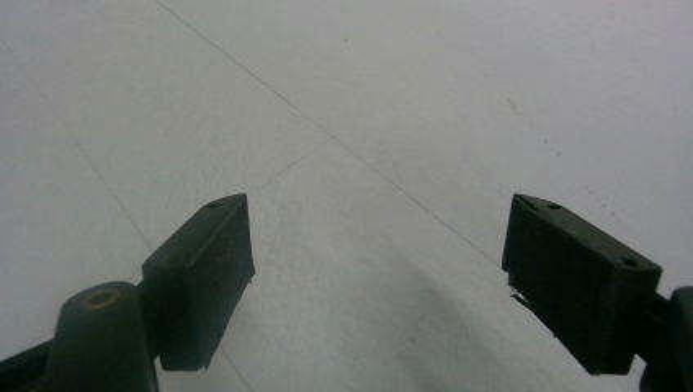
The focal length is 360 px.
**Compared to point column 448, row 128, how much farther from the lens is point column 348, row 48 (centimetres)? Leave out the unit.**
4

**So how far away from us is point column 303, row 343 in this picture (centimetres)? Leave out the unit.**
12

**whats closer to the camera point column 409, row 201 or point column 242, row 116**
point column 409, row 201

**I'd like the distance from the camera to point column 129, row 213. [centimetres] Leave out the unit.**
15

